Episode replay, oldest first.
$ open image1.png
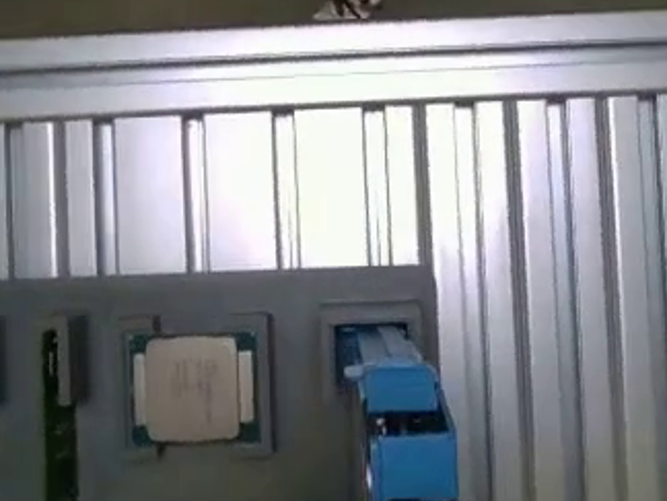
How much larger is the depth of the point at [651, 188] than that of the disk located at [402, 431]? 15.7 centimeters
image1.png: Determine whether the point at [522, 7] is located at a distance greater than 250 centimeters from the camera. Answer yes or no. no
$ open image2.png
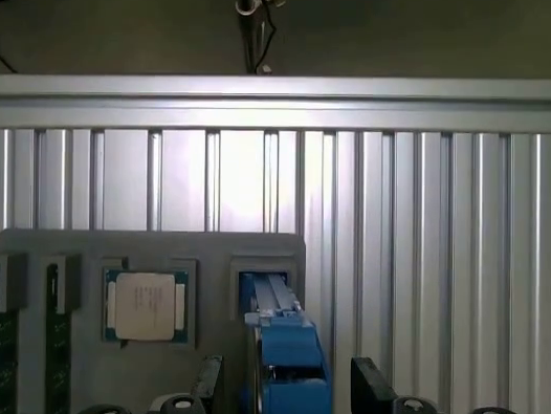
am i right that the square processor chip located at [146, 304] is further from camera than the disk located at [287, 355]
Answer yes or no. yes
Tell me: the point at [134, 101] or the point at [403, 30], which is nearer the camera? the point at [134, 101]
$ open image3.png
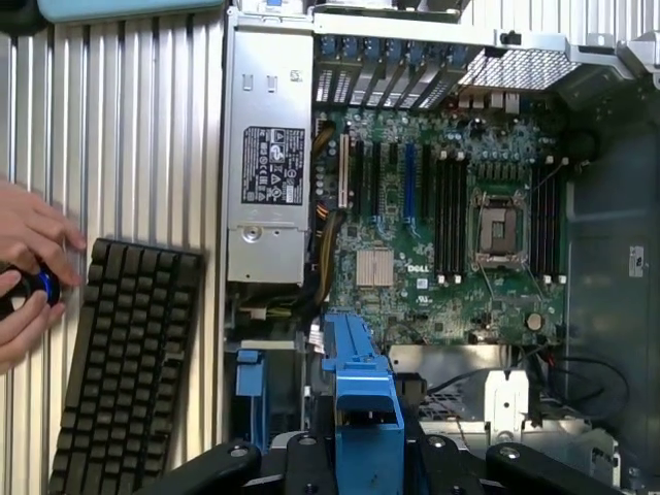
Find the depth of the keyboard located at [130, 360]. 45.4 centimeters
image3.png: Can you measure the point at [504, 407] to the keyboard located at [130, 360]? 41.1 centimeters
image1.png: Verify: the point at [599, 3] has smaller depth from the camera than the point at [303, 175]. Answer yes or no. no
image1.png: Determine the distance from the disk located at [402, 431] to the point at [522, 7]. 106.9 centimeters
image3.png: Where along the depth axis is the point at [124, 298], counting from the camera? 45.5 centimeters
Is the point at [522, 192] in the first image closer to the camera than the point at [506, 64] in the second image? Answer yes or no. yes
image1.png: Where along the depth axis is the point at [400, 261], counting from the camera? 34.9 centimeters
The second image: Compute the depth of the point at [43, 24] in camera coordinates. 109.3 centimeters
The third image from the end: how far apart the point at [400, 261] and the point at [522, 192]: 6.0 centimeters
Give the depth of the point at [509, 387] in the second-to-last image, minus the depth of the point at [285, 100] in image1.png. -6.6 centimeters
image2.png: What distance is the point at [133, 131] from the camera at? 27.4 centimeters
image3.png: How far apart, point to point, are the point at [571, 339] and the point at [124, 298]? 53.8 centimeters
